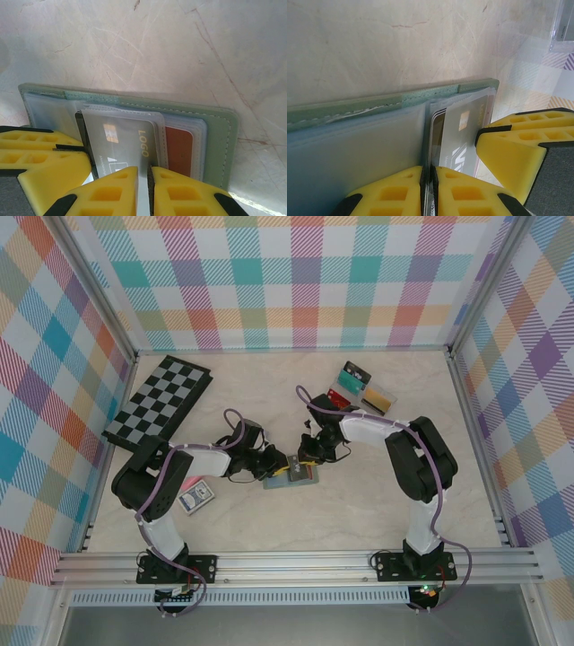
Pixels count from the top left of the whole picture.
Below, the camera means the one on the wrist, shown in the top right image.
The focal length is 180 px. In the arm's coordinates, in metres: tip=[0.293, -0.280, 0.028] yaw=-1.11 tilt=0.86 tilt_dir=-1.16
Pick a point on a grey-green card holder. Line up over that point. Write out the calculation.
Grey-green card holder: pixel (377, 105)
Where the gripper would land: (428, 175)
Error right in the image ≈ -0.019 m
Error up in the image ≈ 0.045 m
Image right, in the arm's axes = (cos(yaw), sin(yaw)) = (cos(-1.11), sin(-1.11)) = (0.445, -0.896)
Image up, in the arm's axes = (-sin(yaw), cos(yaw)) = (0.896, 0.445)
Move = error right * image right + error up * image up = -0.019 * (0.445, -0.896) + 0.045 * (0.896, 0.445) = (0.032, 0.037) m
Goal = tip + move = (0.293, -0.280) + (0.032, 0.037) = (0.325, -0.243) m
Length of the move = sqrt(0.032^2 + 0.037^2) = 0.049 m
Lined up to begin with (within 0.02 m)? 0.049 >= 0.02, so no
